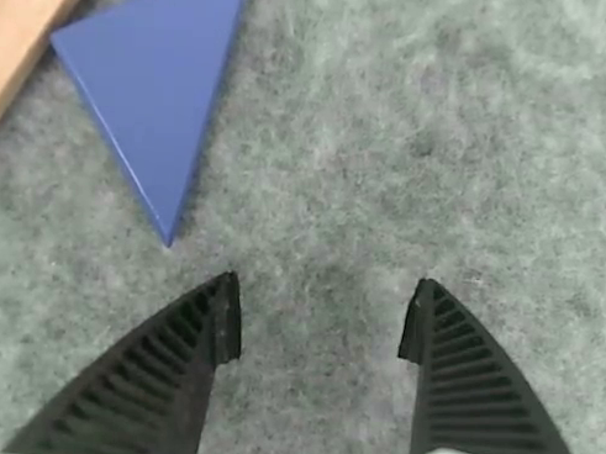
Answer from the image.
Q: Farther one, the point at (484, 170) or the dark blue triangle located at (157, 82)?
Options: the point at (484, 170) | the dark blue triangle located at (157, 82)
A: the point at (484, 170)
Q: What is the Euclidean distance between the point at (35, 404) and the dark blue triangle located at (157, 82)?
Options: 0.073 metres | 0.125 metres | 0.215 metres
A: 0.073 metres
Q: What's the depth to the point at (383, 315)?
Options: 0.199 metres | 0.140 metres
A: 0.140 metres
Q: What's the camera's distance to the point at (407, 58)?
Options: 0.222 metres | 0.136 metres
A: 0.136 metres
